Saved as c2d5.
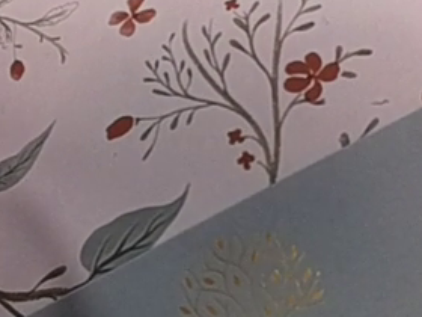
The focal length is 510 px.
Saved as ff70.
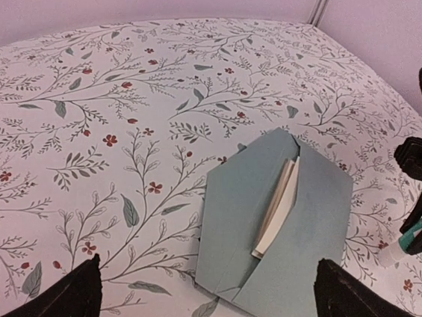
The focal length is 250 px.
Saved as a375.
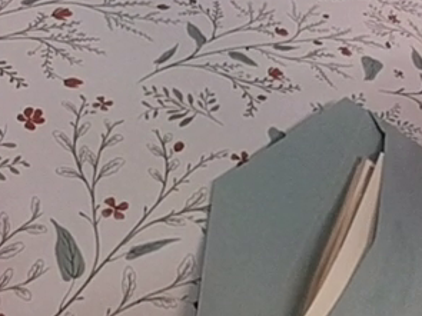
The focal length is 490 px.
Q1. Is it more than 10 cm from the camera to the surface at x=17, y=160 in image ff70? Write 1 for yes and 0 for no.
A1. 1

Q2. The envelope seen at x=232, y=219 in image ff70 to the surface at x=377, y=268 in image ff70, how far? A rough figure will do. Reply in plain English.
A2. Estimated: 18 cm.

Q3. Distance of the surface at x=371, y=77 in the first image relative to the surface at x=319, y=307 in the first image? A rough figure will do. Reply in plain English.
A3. approx 5 cm

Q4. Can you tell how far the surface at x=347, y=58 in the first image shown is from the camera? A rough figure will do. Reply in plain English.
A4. The surface at x=347, y=58 in the first image shown sits about 12 cm away.

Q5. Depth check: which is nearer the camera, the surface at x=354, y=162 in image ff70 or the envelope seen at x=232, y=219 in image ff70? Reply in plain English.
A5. The envelope seen at x=232, y=219 in image ff70 is nearer the lens.

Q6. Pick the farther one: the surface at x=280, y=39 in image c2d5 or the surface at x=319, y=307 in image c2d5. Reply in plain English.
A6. The surface at x=280, y=39 in image c2d5 is further.

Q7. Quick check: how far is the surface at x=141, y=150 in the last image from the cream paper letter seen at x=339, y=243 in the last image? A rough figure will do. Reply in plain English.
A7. approx 12 cm

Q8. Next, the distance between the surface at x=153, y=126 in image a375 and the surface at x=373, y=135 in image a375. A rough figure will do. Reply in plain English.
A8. It's about 14 cm.

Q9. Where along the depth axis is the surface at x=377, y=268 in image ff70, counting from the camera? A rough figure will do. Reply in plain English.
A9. Looks like 23 cm.

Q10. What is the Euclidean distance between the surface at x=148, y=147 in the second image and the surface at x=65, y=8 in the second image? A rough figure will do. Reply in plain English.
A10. Around 38 cm, point to point.

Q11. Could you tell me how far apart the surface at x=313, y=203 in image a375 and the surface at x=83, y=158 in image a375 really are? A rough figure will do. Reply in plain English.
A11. About 13 cm, straight-line.

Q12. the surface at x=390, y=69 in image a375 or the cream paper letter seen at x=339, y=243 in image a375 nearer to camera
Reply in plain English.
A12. The cream paper letter seen at x=339, y=243 in image a375, by the look of it.

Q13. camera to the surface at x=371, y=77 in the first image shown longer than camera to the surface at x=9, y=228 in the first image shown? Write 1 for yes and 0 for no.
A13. 0

